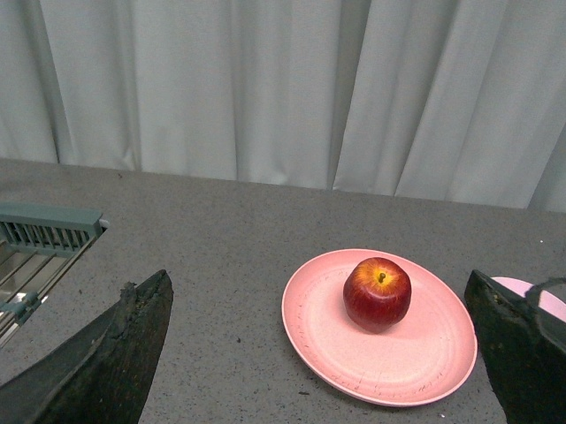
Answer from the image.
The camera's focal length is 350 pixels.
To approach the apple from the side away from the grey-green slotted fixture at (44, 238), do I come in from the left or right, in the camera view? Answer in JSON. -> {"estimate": "right"}
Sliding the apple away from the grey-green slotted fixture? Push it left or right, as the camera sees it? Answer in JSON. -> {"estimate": "right"}
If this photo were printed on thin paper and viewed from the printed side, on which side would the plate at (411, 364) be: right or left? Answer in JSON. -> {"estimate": "right"}
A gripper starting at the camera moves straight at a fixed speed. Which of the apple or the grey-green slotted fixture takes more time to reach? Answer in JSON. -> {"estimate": "the grey-green slotted fixture"}
